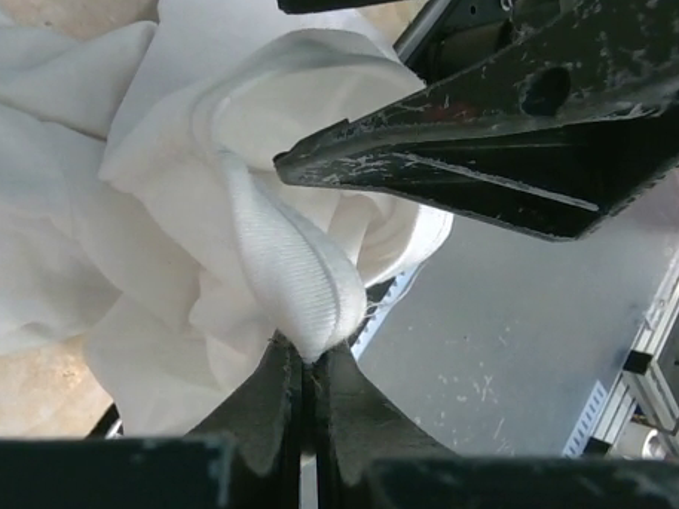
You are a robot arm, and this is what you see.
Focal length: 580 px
The estimated depth of pixel <381, 73> from the camera is 171 mm.
Pixel <260, 69> has a depth from the camera of 161 mm.
Pixel <106, 115> appears at a camera distance of 270 mm.
With pixel <311, 267> set to zero depth, pixel <398, 52> sits at 300 mm.
The camera is separated from pixel <336, 52> by 171 mm.
